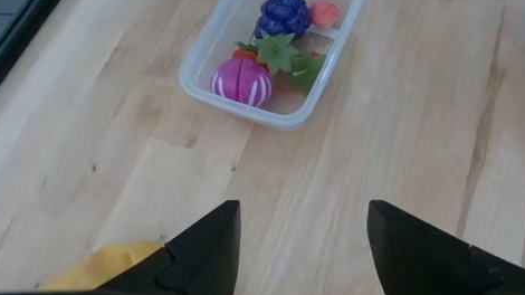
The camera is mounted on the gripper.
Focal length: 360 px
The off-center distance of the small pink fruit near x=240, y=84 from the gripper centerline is 39 mm to the left.
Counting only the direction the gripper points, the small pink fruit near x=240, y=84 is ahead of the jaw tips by 207 mm.
